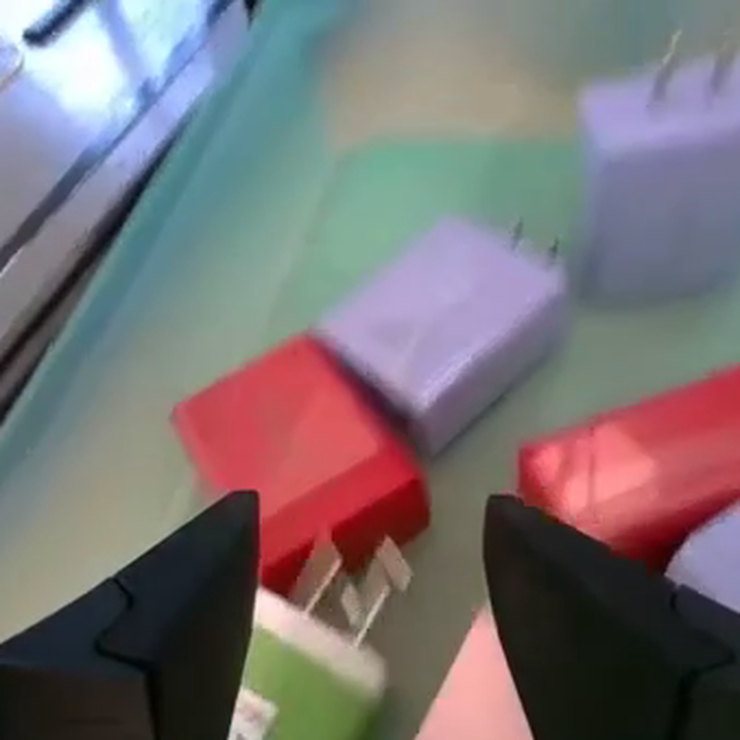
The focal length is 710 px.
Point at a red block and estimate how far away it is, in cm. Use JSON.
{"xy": [284, 435], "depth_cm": 17.4}
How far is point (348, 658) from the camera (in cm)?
13.5
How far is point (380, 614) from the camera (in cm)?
17.3
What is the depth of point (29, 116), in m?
2.071
